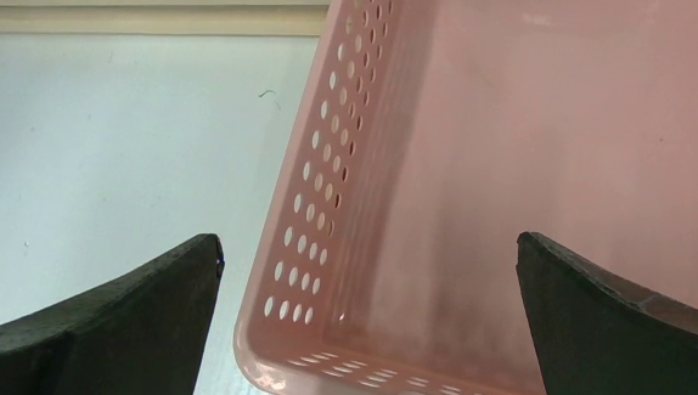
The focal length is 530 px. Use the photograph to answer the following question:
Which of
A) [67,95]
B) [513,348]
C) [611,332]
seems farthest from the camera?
[67,95]

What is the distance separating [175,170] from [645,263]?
26.8 centimetres

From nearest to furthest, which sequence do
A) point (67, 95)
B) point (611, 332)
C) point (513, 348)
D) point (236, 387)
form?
1. point (611, 332)
2. point (513, 348)
3. point (236, 387)
4. point (67, 95)

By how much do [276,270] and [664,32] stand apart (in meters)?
0.248

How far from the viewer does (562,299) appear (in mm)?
112

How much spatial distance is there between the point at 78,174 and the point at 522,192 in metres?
0.274

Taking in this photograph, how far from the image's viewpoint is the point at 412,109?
30.2cm

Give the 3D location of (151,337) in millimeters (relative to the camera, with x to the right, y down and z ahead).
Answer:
(-39, 28, 106)

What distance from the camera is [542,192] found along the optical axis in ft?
0.895

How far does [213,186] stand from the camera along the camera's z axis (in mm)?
319

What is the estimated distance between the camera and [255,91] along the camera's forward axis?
33.2 centimetres

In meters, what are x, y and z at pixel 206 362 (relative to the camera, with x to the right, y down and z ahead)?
(-0.077, 0.089, 0.289)

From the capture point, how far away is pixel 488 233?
27.3cm

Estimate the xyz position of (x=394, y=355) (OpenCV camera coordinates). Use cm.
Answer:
(2.3, 8.0, 26.6)

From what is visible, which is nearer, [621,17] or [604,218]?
[604,218]

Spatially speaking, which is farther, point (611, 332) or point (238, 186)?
point (238, 186)

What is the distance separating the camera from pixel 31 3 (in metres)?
0.334

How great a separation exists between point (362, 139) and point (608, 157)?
0.131 m

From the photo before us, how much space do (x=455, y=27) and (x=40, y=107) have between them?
0.284 m

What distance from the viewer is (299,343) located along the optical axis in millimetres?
240

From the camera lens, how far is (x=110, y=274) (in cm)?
31.8

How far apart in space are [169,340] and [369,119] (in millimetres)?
201
